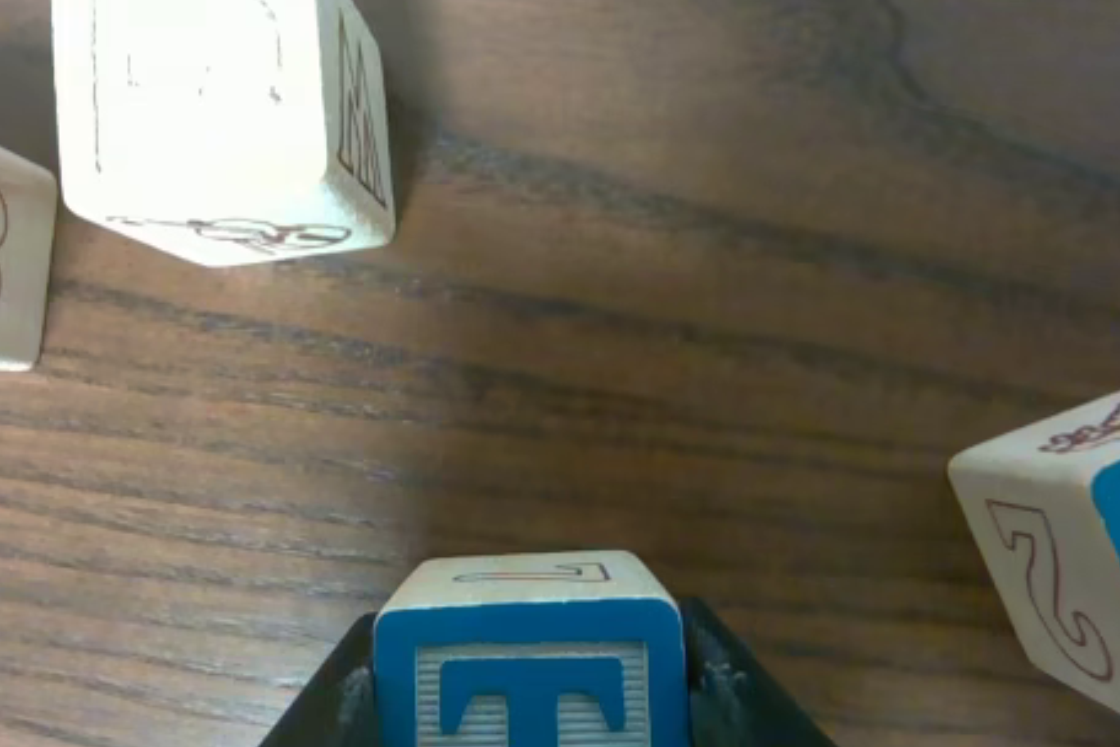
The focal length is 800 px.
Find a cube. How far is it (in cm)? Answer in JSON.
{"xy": [529, 640], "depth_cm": 7.7}
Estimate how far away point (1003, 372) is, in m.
0.104
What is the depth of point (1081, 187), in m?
0.105
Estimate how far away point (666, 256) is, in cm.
10.9
